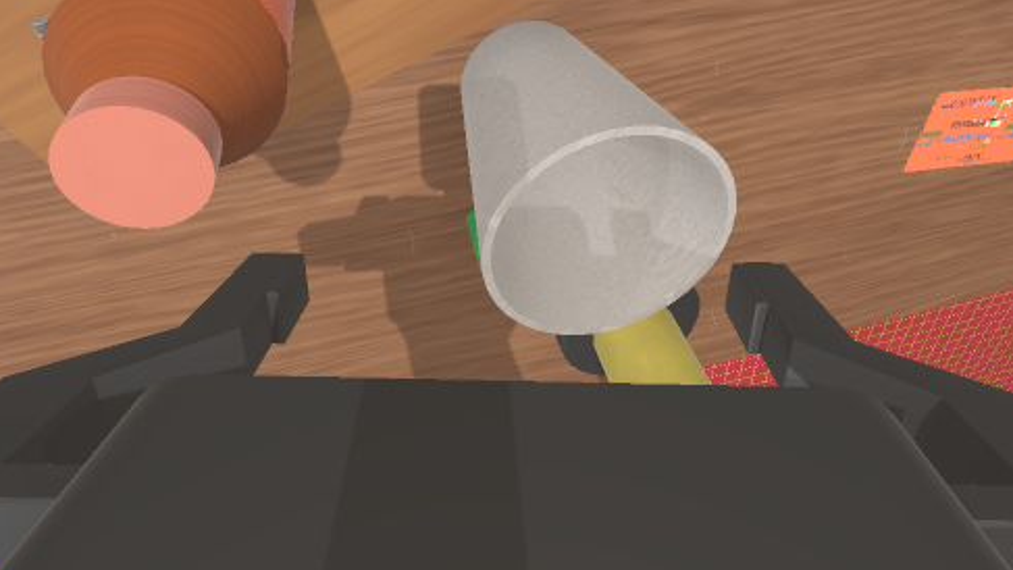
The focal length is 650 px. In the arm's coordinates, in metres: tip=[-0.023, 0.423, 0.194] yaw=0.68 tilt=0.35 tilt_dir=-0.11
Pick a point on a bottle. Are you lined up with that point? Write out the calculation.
Bottle: at (171, 57)
Spot straight below the gripper: (424, 12)
Error right in the picture ~ -0.068 m
Error up in the picture ~ 0.037 m (as if seen from straight overhead; perspective puts the point's pixel below the landing spot)
Picture right, in the arm's axes = (cos(yaw), sin(yaw)) = (cos(0.68), sin(0.68)) = (0.778, 0.629)
Picture up, in the arm's axes = (-sin(yaw), cos(yaw)) = (-0.629, 0.778)
Move = error right * picture right + error up * picture up = -0.068 * (0.778, 0.629) + 0.037 * (-0.629, 0.778) = (-0.076, -0.014) m
Goal = tip + move = (-0.023, 0.423) + (-0.076, -0.014) = (-0.099, 0.409) m
Distance to move = sqrt((-0.076)**2 + (-0.014)**2) = 0.077 m
Lined up (within 0.02 m)? 0.077 >= 0.02, so no
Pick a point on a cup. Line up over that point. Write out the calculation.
Cup: at (598, 200)
Spot straight below the gripper: (424, 12)
Error right in the picture ~ 0.062 m
Error up in the picture ~ -0.066 m
Picture right, in the arm's axes = (cos(yaw), sin(yaw)) = (cos(0.68), sin(0.68)) = (0.778, 0.629)
Picture up, in the arm's axes = (-sin(yaw), cos(yaw)) = (-0.629, 0.778)
Move = error right * picture right + error up * picture up = 0.062 * (0.778, 0.629) + (-0.066) * (-0.629, 0.778) = (0.090, -0.012) m
Goal = tip + move = (-0.023, 0.423) + (0.090, -0.012) = (0.067, 0.411) m
Distance to move = sqrt(0.090**2 + (-0.012)**2) = 0.091 m
Lined up already (within 0.02 m)? 0.091 >= 0.02, so no
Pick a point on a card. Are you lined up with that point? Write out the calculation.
Card: at (980, 125)
Spot straight below the gripper: (424, 12)
Error right in the picture ~ 0.325 m
Error up in the picture ~ -0.093 m
Picture right, in the arm's axes = (cos(yaw), sin(yaw)) = (cos(0.68), sin(0.68)) = (0.778, 0.629)
Picture up, in the arm's axes = (-sin(yaw), cos(yaw)) = (-0.629, 0.778)
Move = error right * picture right + error up * picture up = 0.325 * (0.778, 0.629) + (-0.093) * (-0.629, 0.778) = (0.311, 0.132) m
Goal = tip + move = (-0.023, 0.423) + (0.311, 0.132) = (0.288, 0.555) m
Distance to move = sqrt(0.311**2 + 0.132**2) = 0.338 m
Lined up (within 0.02 m)? 0.338 >= 0.02, so no
